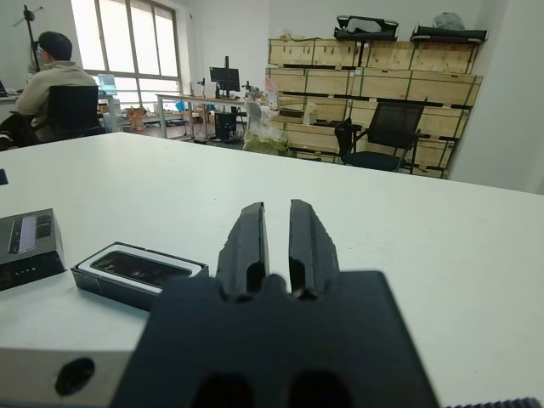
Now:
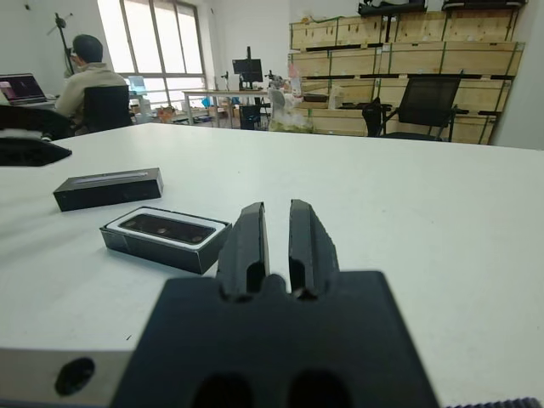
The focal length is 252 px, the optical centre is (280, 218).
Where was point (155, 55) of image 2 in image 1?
[128, 55]
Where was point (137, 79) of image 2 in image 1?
[107, 77]
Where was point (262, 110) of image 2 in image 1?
[238, 118]
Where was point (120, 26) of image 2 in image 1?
[92, 23]
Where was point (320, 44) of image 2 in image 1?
[296, 62]
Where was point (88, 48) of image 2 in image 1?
[57, 46]
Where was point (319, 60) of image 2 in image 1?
[295, 77]
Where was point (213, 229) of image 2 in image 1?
[189, 272]
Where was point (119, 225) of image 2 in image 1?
[91, 265]
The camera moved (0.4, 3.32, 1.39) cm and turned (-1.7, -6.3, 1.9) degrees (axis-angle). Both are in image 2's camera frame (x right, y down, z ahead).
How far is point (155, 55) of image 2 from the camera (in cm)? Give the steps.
In image 1: (128, 55)
Lens distortion: small
With the camera's turn undone = (128, 55) rotated by (1.7, 6.3, -1.9) degrees = (156, 59)
Parallax in y = 59 - 55 = 4 px, too small to triangulate
Depth by eye ≈ 393.1 cm
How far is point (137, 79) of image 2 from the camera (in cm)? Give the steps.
In image 1: (107, 77)
Lens distortion: small
With the camera's turn undone = (107, 77) rotated by (1.7, 6.3, -1.9) degrees = (138, 82)
Parallax in y = 82 - 79 = 3 px, too small to triangulate
Depth by eye ≈ 360.7 cm
